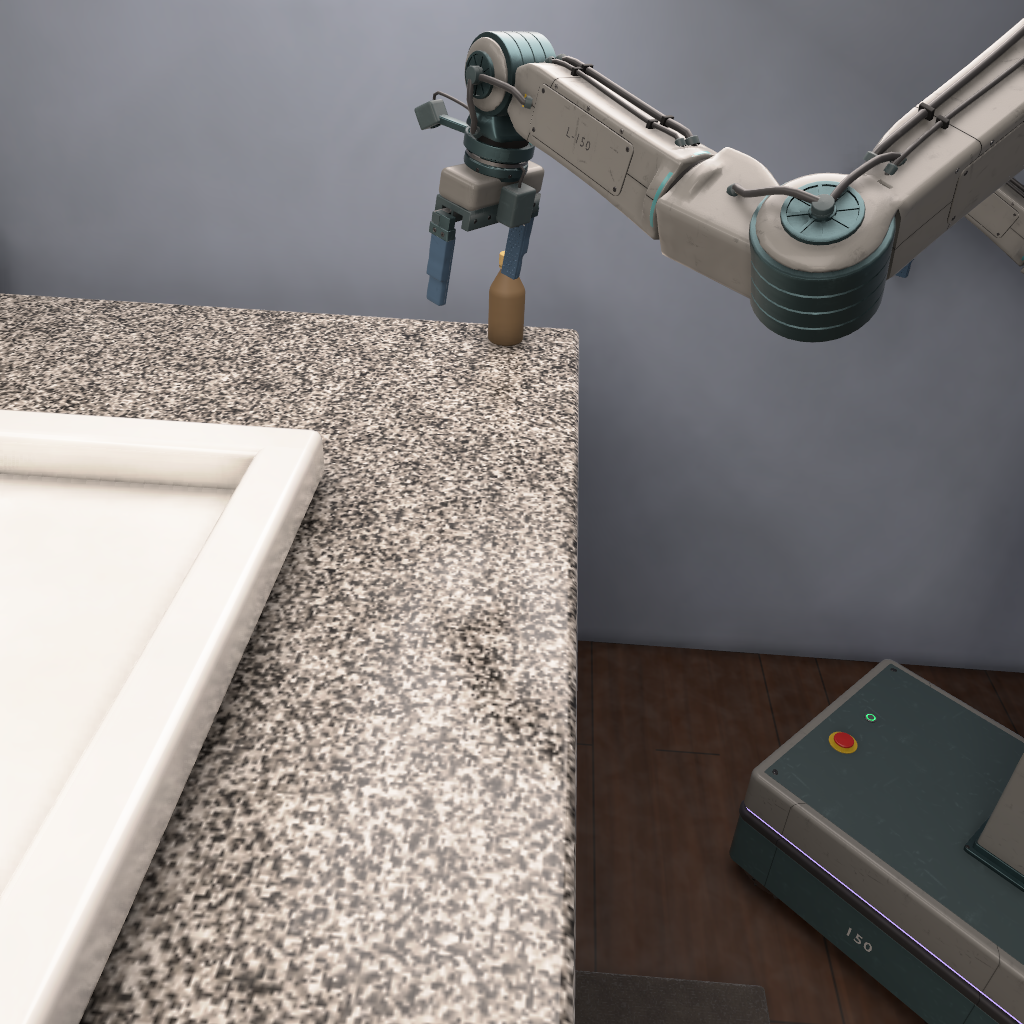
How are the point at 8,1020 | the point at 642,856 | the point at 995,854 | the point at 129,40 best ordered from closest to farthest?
the point at 8,1020 < the point at 995,854 < the point at 129,40 < the point at 642,856

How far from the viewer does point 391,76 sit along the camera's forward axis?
58.52 inches

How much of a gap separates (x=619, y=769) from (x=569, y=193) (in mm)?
1102

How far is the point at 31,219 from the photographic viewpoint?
5.442 ft

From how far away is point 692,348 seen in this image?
1718 mm

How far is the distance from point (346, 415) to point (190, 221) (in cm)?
74.1

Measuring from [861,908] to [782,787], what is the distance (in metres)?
0.208

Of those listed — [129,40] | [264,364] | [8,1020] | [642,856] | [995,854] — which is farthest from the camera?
[642,856]

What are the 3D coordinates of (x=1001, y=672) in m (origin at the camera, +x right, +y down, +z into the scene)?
(1.130, 0.371, 2.113)

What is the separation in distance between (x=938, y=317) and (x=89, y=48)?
1523 millimetres

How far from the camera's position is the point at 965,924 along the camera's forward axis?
1303 mm

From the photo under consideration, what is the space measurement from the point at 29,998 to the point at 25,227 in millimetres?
1555

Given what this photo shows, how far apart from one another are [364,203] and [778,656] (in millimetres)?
1347

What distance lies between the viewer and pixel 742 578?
201.3cm

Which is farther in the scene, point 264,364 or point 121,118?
point 121,118

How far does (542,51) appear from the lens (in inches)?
32.80

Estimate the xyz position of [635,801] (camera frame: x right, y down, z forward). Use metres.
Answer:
(0.239, 0.561, 1.772)

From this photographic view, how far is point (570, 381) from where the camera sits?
1.245m

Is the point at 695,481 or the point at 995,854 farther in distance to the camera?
the point at 695,481

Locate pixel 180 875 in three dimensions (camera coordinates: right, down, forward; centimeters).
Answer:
(-22.1, 24.2, 61.0)

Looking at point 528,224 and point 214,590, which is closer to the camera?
point 214,590

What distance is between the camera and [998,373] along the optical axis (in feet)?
5.601

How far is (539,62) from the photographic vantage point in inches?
32.68
